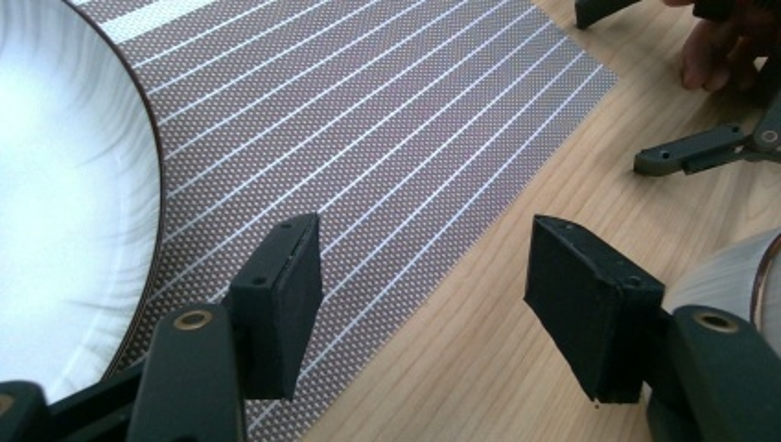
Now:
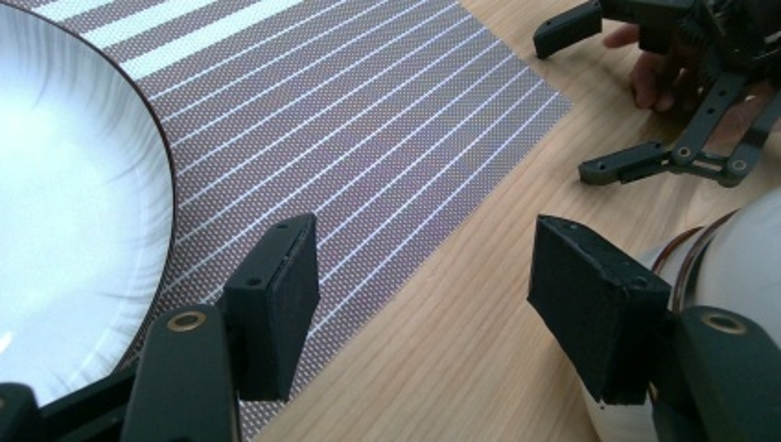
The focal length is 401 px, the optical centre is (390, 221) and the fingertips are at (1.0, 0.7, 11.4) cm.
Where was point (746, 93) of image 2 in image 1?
out of view
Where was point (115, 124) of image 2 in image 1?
[89, 94]
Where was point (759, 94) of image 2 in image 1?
out of view
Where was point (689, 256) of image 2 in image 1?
out of view
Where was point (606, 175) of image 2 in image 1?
[669, 165]
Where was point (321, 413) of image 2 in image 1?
[344, 441]
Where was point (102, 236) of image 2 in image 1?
[74, 231]
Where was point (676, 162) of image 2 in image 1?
[759, 149]
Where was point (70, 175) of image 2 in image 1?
[35, 156]
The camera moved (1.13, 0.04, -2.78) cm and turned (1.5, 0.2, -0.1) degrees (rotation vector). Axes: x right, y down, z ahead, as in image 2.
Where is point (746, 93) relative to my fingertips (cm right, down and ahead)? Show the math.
Match in image 1: out of view, so can't triangulate
Depth ~ 19.4 cm
Right of the camera ~ 17.4 cm
Down from the camera ~ -6.3 cm
From the fingertips = (right, down, depth) - fingertips = (17.4, -6.3, 19.4) - (1.0, 0.7, 11.4) = (16.4, -7.0, 8.0) cm
Would the fingertips close on that exact spot? no
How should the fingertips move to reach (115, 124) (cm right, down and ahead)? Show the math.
Match in image 1: (89, 94)
Lens distortion: small
Without the rotation = (89, 94) rotated by (-1.5, -0.2, 0.1) degrees = (89, 105)
Parallax in x = 89 - 115 = -26 px
Pixels from centre = 89 - 390 = -301 px
Depth = (focal length * move right - pixels from centre * move ahead) / parallax = (401 * 1.13 - (-301) * (-2.78)) / (-26) = (453.13 - 836.78) / (-26) = -383.65 / (-26) = 14.8 cm
Right of the camera ~ -10.3 cm
Down from the camera ~ -3.6 cm
From the fingertips = (right, down, depth) - fingertips = (-10.3, -3.6, 14.8) - (1.0, 0.7, 11.4) = (-11.3, -4.3, 3.4) cm
Would the fingertips close on that exact spot? no
